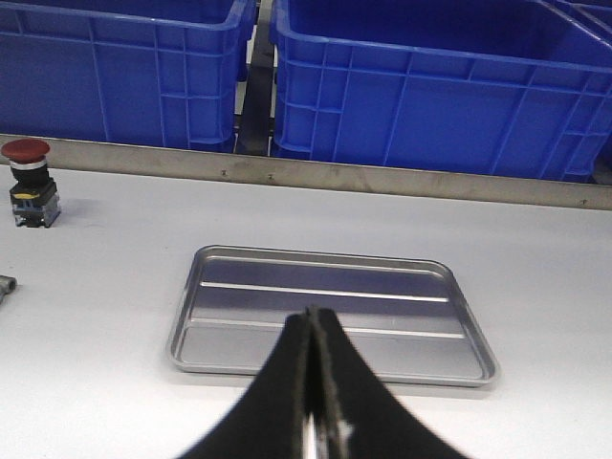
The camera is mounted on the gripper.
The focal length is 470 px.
Check: the shallow grey metal tray located at (402, 353) nearer than 0.58 m to camera?
Answer:
yes
Where along the depth axis is the point at (442, 304), counting from the camera?
Answer:
~0.410 m
In this image, is the point at (98, 391) over 0.12 m away from the camera?
Answer:
yes
